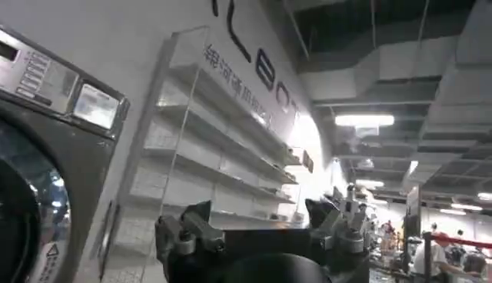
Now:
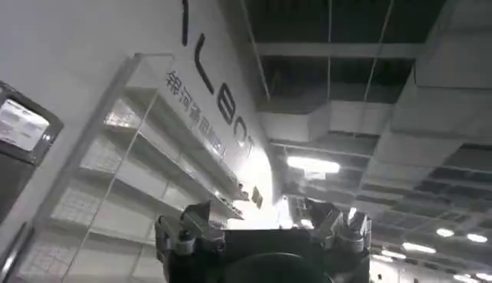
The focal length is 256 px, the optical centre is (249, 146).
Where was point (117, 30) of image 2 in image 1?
[151, 13]
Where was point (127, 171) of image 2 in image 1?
[185, 146]
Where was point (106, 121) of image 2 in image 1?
[158, 103]
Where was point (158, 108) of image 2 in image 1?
[202, 83]
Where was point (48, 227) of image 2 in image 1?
[130, 202]
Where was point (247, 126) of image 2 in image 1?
[289, 90]
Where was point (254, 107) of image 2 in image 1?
[293, 69]
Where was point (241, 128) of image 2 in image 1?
[283, 93]
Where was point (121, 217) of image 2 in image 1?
[186, 190]
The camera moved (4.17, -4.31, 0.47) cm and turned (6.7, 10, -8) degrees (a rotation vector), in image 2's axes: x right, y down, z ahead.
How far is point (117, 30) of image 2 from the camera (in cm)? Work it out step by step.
Same point in image 1: (151, 13)
Lens distortion: small
With the camera's turn undone = (151, 13) rotated by (-6.7, -10, 8) degrees = (122, 25)
Parallax in x = 122 - 117 = 5 px, too small to triangulate
Depth by eye: about 190.0 cm
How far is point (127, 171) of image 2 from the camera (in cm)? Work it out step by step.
Same point in image 1: (185, 146)
Lens distortion: small
With the camera's turn undone = (185, 146) rotated by (-6.7, -10, 8) degrees = (133, 164)
Parallax in y = 164 - 171 = -7 px, too small to triangulate
Depth by eye: about 223.2 cm
